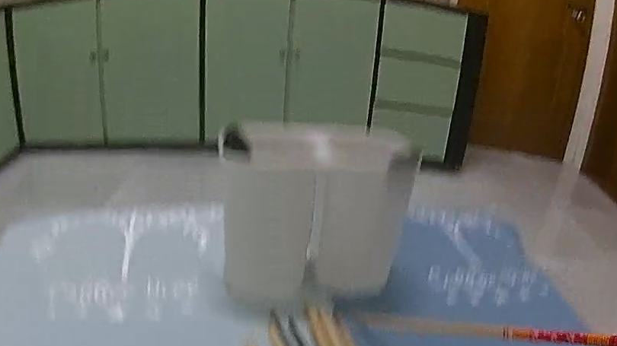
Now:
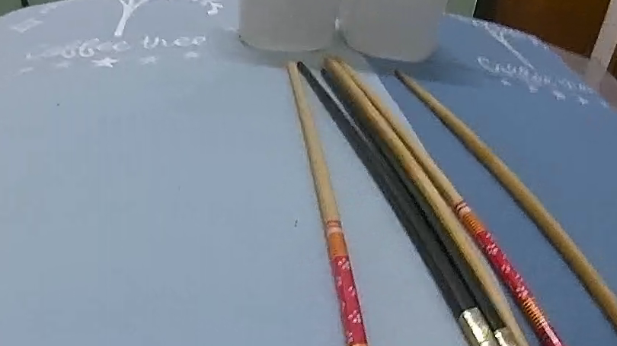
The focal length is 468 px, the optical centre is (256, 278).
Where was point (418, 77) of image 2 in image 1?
[376, 311]
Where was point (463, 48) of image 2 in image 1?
[418, 261]
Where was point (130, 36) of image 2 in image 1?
[135, 278]
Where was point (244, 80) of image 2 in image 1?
[231, 341]
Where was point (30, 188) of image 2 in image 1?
out of view
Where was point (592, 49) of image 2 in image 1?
[563, 153]
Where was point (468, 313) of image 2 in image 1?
out of view
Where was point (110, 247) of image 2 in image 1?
out of view
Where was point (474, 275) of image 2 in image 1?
out of view
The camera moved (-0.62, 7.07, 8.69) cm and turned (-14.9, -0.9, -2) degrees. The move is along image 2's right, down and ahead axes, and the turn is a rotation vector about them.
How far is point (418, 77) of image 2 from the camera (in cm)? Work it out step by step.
In image 1: (376, 311)
Lens distortion: too large to triangulate
Depth by eye: about 27.8 cm
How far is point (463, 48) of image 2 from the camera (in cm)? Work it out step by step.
In image 1: (418, 261)
Lens distortion: too large to triangulate
Depth by eye: about 32.9 cm
